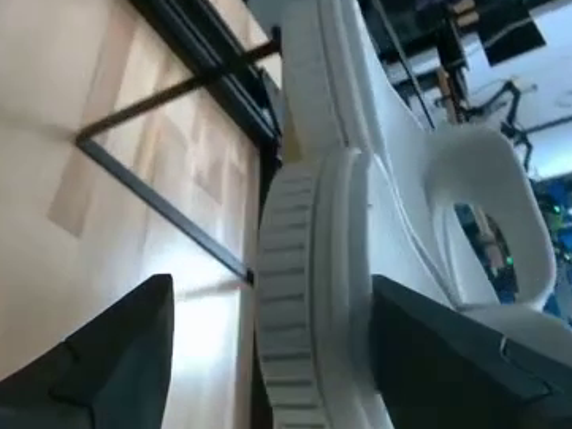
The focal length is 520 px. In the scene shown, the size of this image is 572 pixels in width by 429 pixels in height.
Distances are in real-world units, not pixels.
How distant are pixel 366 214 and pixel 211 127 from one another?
0.343m

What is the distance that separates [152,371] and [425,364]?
0.141 ft

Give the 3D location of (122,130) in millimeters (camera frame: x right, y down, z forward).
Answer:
(-109, -56, 334)

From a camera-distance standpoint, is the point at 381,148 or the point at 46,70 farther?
the point at 46,70

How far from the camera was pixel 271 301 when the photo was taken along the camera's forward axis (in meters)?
0.110

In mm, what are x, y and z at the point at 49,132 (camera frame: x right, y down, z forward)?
(-132, -46, 275)

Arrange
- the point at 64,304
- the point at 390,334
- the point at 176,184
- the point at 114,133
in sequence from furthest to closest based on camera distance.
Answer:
1. the point at 176,184
2. the point at 114,133
3. the point at 64,304
4. the point at 390,334

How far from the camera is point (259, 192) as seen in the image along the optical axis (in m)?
0.499

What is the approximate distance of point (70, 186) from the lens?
27.8 cm

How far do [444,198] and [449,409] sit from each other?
210 millimetres

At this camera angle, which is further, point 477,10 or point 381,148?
point 477,10

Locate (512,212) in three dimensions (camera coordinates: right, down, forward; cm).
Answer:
(10.6, -0.1, 25.6)

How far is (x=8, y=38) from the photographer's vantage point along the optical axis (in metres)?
0.265

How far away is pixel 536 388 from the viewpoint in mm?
66

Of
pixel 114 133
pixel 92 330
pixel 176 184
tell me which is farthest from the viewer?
pixel 176 184

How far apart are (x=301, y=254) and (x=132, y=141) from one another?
258mm

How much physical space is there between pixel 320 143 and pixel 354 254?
54 mm

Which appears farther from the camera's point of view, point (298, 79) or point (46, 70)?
point (46, 70)

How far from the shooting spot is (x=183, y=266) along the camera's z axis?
35.6 cm

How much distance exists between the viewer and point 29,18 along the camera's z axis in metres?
0.283

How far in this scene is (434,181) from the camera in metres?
0.271

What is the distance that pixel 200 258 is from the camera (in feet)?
1.238

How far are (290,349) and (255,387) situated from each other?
1.029ft
